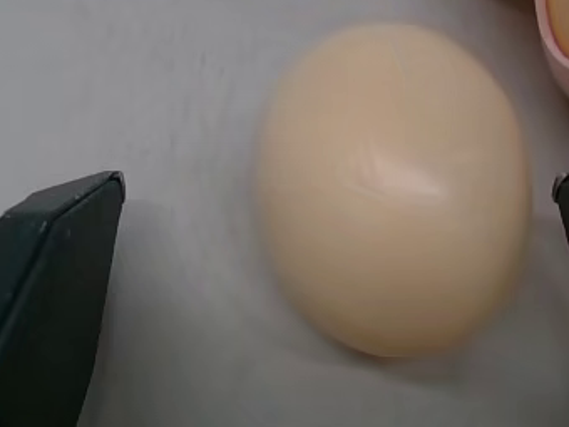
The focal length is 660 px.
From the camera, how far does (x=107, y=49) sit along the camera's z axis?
131mm

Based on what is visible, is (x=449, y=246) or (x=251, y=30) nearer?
(x=449, y=246)

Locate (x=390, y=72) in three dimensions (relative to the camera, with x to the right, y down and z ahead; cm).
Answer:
(1.5, -2.0, 9.4)

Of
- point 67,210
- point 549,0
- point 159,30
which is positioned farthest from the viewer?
point 159,30

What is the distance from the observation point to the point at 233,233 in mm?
110

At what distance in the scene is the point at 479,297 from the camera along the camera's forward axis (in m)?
0.087

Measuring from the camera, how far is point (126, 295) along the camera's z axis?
103 millimetres

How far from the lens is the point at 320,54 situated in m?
0.103

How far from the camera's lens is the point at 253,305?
0.340ft

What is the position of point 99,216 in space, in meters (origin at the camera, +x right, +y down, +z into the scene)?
(-0.026, 0.000, 0.092)

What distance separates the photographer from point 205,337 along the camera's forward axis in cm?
10.0

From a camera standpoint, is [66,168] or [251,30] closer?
[66,168]

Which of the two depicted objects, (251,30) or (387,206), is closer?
(387,206)

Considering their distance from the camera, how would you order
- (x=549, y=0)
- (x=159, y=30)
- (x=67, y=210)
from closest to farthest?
(x=67, y=210) < (x=549, y=0) < (x=159, y=30)

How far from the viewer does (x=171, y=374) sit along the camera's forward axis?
97 millimetres

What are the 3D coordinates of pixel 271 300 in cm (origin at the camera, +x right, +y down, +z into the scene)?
(-0.2, 1.3, 10.4)

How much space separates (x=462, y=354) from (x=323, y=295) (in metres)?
0.025

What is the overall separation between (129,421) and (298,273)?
1.22 inches

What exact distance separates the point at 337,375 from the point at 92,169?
54 millimetres

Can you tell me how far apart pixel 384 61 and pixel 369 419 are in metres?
0.051

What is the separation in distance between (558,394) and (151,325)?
2.38 inches

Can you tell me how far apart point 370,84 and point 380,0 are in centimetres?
6.2

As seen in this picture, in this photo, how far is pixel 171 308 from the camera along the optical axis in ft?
0.336
